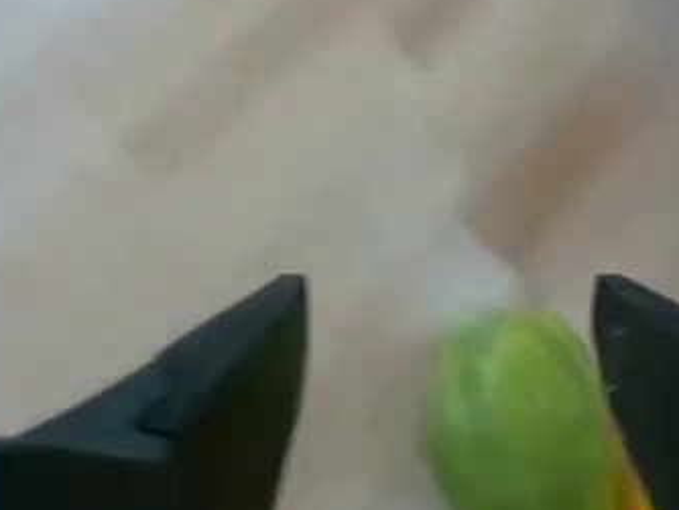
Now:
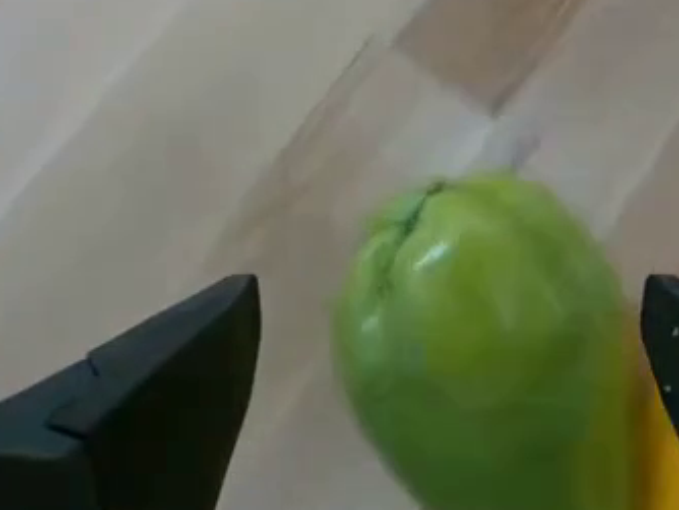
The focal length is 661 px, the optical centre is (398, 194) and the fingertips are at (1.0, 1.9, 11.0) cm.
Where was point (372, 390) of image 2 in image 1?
[448, 450]
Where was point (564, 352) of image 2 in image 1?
[580, 426]
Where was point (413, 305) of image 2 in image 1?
[483, 391]
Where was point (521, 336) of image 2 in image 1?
[553, 413]
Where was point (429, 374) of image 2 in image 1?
[494, 431]
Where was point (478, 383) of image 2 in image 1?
[527, 438]
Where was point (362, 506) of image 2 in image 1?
out of view
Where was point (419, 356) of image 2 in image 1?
[487, 418]
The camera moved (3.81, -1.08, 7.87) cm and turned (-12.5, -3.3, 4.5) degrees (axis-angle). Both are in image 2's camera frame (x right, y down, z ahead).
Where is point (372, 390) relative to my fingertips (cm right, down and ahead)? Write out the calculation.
In image 1: (448, 450)
Lens distortion: small
With the camera's turn undone = (448, 450) rotated by (12.5, 3.3, -4.5) degrees = (496, 290)
Parallax in x = 496 − 372 = 124 px
Pixels from centre = 496 − 398 = 98 px
Depth = (focal length × move right − pixels from centre × move ahead) / parallax = (661 × 3.81 − 98 × 7.87) / 124 = (2518.41 − 771.26) / 124 = 1747.15 / 124 = 14.1 cm
Right of the camera = (x − centre x) × depth / focal length = (372 − 398) × 14.1 / 661 = -0.6 cm
Down from the camera = (y − centre y) × depth / focal length = (390 − 194) × 14.1 / 661 = 4.2 cm
Offset = (right, down, depth) − fingertips = (-0.6, 4.2, 14.1) − (1.0, 1.9, 11.0) = (-1.6, 2.3, 3.1) cm
If I closed now, would that point be between the fingertips? no
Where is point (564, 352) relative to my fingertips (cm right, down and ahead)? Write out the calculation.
In image 1: (580, 426)
Lens distortion: small
With the camera's turn undone = (580, 426) rotated by (12.5, 3.3, -4.5) degrees = (624, 260)
Parallax in y = 260 − 352 = -92 px
Pixels from centre = 260 − 194 = 66 px
Depth = (focal length × move down − pixels from centre × move ahead) / parallax = (661 × (-1.08) − 66 × 7.87) / (-92) = (-713.88 − 519.42) / (-92) = -1233.3 / (-92) = 13.4 cm
Right of the camera = (x − centre x) × depth / focal length = (564 − 398) × 13.4 / 661 = 3.4 cm
Down from the camera = (y − centre y) × depth / focal length = (352 − 194) × 13.4 / 661 = 3.2 cm
Offset = (right, down, depth) − fingertips = (3.4, 3.2, 13.4) − (1.0, 1.9, 11.0) = (2.4, 1.3, 2.4) cm
If I closed now, would that point be between the fingertips? no
